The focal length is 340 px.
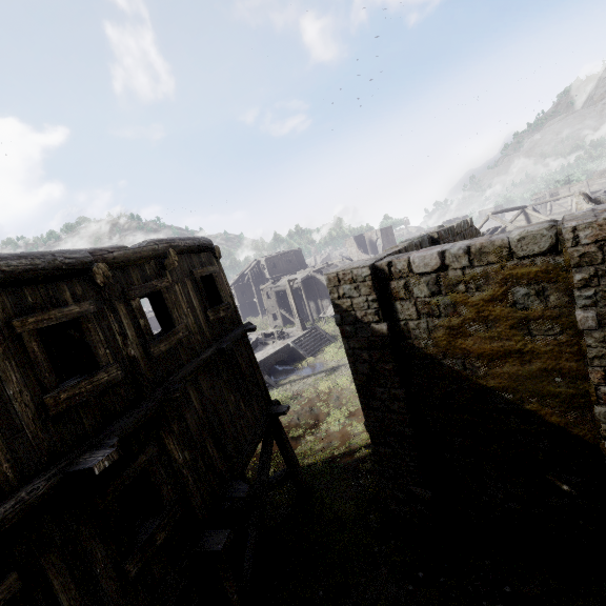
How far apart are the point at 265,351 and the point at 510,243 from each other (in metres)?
22.7

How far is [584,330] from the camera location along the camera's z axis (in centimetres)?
546

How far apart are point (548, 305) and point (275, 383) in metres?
19.6

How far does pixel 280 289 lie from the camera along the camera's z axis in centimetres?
3950

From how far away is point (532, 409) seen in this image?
6.57 m

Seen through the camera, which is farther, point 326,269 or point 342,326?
point 326,269

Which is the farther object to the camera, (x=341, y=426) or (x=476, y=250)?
(x=341, y=426)

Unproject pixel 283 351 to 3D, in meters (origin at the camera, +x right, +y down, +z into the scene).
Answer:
(-1.57, 3.87, 26.81)

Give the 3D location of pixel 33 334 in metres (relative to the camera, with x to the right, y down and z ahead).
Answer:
(-3.79, 0.43, 4.68)

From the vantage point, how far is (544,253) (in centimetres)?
571

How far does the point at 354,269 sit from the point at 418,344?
7.27 ft

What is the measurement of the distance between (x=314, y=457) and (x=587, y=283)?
1253 centimetres

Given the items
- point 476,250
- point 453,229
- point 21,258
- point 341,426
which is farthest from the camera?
point 341,426

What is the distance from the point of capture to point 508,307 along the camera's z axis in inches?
247

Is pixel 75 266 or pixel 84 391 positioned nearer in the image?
pixel 84 391

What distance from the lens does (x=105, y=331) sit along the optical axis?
5.84 m

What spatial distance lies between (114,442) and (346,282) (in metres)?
5.49

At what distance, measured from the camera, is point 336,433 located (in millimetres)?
16630

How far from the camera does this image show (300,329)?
98.3 ft

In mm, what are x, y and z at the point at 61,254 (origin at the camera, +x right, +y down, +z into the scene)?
(-3975, -807, 5453)

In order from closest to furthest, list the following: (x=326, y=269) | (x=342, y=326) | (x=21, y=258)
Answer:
1. (x=21, y=258)
2. (x=342, y=326)
3. (x=326, y=269)

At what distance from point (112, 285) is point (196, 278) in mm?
2651

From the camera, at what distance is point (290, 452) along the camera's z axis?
1136 cm
